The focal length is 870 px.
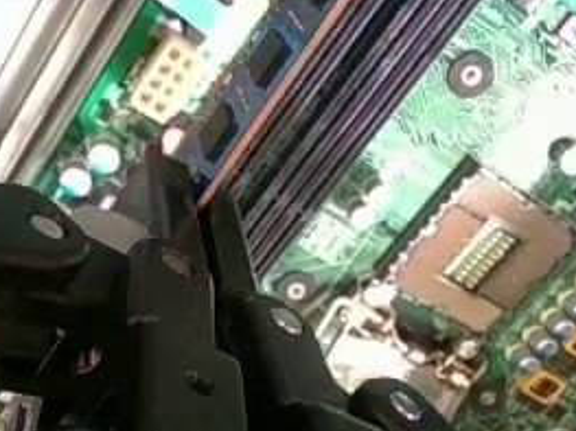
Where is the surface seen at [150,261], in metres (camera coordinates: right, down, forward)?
(-0.019, 0.006, 0.119)

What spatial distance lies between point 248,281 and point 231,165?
0.029 meters

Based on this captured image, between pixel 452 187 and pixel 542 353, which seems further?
pixel 542 353

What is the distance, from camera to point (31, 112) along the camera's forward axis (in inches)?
8.91

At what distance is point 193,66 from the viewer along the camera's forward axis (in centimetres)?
20.8

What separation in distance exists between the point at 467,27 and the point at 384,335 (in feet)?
0.295

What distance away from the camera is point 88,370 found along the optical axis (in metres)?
0.103

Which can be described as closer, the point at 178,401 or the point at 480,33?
the point at 178,401

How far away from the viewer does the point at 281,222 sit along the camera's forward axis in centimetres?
23.6

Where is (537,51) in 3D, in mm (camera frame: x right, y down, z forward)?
(62, -41, 233)

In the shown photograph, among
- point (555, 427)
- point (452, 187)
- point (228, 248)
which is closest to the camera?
point (228, 248)

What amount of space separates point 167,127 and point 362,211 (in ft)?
0.203

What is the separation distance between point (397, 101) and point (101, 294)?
5.22 inches

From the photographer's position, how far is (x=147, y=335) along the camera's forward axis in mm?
96

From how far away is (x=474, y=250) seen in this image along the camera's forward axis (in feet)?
0.840

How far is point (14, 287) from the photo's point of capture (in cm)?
10.0

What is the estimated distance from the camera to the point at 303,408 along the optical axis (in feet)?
0.332
